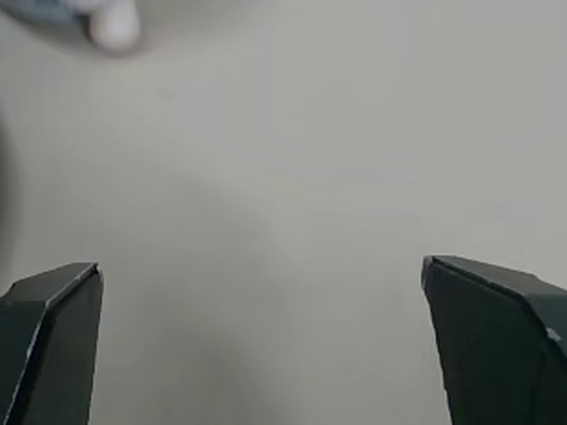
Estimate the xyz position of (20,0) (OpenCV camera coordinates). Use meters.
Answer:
(-0.060, -0.049, 0.161)

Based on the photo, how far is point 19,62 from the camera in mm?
176

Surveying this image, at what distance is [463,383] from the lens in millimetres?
93

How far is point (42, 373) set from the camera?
0.225 feet

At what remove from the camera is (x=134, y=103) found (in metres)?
0.18

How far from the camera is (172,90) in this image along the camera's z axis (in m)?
0.18

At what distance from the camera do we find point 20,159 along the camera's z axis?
0.528ft

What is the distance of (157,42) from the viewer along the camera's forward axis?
0.632 ft

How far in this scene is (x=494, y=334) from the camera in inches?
3.40

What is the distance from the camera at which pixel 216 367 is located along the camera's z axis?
0.433 feet

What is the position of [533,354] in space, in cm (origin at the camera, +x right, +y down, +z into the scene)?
(2.5, 1.5, 7.8)
